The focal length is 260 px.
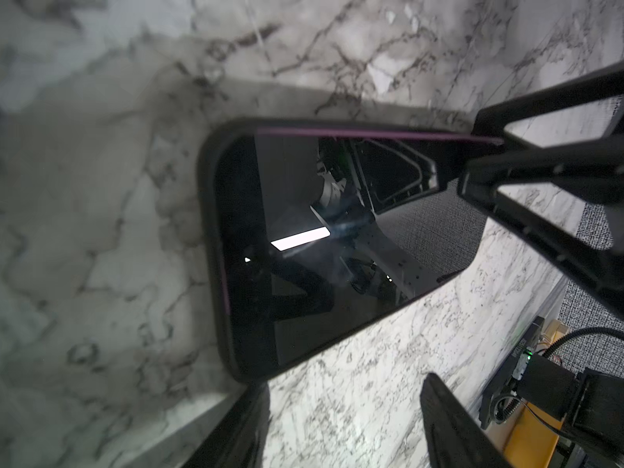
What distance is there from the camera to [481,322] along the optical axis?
8.94 inches

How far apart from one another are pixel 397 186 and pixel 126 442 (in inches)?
4.54

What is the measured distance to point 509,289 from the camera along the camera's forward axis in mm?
255

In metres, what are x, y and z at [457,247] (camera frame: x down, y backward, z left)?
(0.008, -0.150, -0.089)

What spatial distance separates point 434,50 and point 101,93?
0.11 m

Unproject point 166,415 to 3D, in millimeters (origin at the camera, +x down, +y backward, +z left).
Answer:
(50, -81, 42)

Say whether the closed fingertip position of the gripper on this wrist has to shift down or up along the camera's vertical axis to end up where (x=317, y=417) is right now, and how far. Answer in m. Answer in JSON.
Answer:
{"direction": "down", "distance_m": 0.028}

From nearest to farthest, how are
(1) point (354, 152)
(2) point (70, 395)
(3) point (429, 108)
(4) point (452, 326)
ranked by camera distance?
(2) point (70, 395) → (1) point (354, 152) → (3) point (429, 108) → (4) point (452, 326)

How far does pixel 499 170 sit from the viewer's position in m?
0.09

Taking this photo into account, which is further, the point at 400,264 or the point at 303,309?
the point at 400,264

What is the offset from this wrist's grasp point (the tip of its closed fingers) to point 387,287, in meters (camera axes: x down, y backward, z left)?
(-0.029, -0.028, -0.026)

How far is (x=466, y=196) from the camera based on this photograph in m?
0.11

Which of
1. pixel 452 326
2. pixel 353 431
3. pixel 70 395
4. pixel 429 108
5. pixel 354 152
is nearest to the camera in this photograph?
pixel 70 395

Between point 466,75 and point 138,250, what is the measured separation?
0.15 m

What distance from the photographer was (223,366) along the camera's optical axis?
0.286 ft

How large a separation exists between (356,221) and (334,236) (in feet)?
0.04

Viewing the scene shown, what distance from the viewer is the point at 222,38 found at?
6.6 centimetres

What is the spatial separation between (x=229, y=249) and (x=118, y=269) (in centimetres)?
2.4

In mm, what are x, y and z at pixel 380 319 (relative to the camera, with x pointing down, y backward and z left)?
(40, -126, -35)

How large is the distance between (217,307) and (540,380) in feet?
1.43

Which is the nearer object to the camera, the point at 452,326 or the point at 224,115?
the point at 224,115

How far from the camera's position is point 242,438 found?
0.08 meters

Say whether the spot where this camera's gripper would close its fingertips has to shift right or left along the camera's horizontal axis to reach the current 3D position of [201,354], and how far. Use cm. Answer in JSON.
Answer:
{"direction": "left", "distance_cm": 4.3}

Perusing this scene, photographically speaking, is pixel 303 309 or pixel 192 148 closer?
pixel 192 148

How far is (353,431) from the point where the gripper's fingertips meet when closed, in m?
0.07

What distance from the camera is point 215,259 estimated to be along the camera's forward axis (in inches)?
2.95

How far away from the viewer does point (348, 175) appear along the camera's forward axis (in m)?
0.09
